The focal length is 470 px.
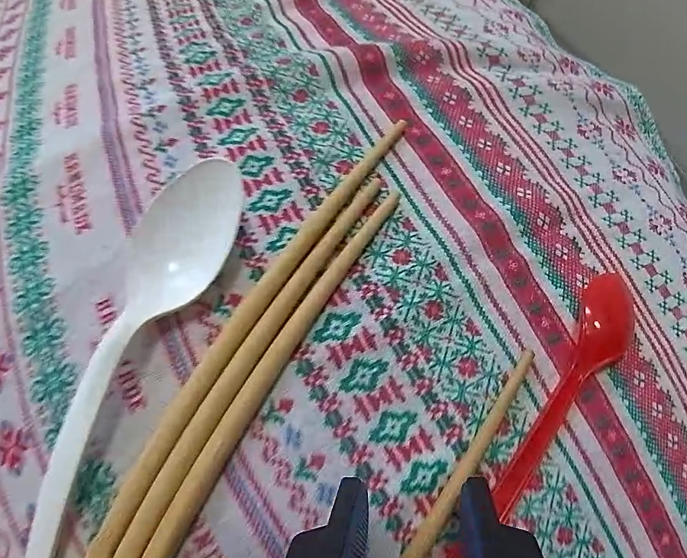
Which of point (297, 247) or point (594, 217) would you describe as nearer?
point (297, 247)

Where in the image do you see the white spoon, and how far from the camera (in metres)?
(155, 286), 0.141 metres

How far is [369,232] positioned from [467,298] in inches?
1.62

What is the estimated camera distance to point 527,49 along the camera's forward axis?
0.232 meters

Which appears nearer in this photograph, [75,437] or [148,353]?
[75,437]

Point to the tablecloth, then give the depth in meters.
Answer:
[506,109], 0.208 meters

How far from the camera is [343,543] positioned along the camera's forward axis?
82 mm

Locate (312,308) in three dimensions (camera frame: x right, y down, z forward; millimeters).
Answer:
(-10, 9, 148)

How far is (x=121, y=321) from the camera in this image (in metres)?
0.131

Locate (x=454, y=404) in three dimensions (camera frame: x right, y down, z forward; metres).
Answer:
(0.035, 0.039, 0.141)

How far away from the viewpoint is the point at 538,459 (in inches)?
5.32

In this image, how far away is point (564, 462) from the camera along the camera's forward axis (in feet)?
0.446

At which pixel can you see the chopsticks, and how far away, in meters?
[246,346], 0.139 meters

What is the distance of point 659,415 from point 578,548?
0.213ft

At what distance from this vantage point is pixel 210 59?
0.211 metres

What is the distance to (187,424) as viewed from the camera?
12.8cm

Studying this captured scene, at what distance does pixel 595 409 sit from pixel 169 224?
16.1 centimetres

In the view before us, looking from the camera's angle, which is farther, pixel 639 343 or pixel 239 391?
pixel 639 343

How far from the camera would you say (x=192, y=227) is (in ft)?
0.481

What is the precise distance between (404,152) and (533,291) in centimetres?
7.6
